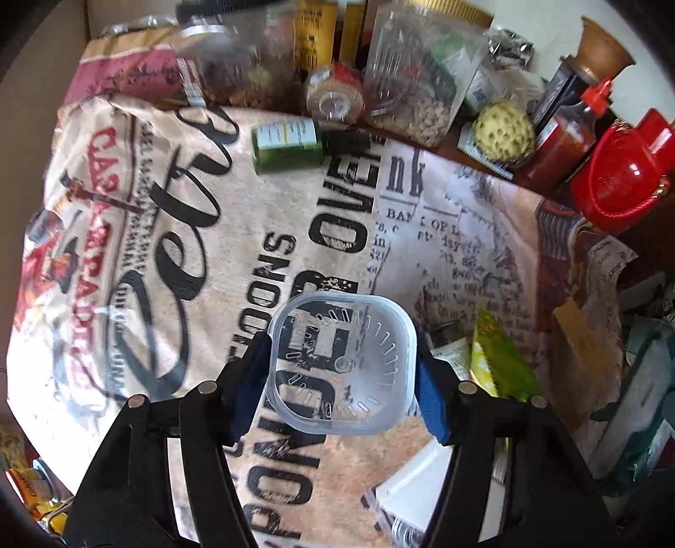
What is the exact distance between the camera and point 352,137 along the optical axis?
0.20 metres

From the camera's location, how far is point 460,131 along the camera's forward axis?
0.24m

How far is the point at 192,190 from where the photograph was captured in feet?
0.60

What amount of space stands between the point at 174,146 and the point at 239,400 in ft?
0.74

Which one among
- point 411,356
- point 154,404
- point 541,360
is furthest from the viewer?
point 541,360

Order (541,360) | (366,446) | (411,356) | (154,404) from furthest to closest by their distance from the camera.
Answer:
(541,360) → (366,446) → (411,356) → (154,404)

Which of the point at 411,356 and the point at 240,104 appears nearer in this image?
the point at 411,356

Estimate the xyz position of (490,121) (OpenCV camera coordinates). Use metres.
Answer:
(0.151, -0.149, 0.191)

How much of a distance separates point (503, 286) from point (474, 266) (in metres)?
0.03

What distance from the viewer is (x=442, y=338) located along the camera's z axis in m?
0.13

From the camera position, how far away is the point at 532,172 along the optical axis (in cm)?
22.5

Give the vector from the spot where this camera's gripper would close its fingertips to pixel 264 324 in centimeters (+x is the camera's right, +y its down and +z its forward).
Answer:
(-4.4, -0.2, 2.1)

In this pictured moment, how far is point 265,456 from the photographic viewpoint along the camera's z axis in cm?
12.2

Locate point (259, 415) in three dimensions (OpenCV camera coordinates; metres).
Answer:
(-0.046, 0.085, 0.131)

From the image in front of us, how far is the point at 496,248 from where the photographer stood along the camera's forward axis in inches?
7.34

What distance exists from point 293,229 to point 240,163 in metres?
0.08

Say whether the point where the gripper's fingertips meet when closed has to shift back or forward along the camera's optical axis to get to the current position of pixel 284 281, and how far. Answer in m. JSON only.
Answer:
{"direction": "forward", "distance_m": 0.032}

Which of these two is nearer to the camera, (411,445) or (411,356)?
(411,356)

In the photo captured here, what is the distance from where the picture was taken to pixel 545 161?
0.20m

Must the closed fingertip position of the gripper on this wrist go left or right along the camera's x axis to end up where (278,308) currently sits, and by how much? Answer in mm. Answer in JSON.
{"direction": "left", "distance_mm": 36}

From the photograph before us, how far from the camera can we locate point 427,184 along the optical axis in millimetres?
203

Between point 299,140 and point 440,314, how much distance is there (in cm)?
15.4

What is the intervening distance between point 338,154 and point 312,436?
8.20 inches

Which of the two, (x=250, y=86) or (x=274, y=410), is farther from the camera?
(x=250, y=86)

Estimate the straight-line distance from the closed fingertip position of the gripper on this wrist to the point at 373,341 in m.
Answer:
0.03

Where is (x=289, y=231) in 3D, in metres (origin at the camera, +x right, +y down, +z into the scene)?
(-0.033, -0.028, 0.176)

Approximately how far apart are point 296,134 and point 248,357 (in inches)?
5.85
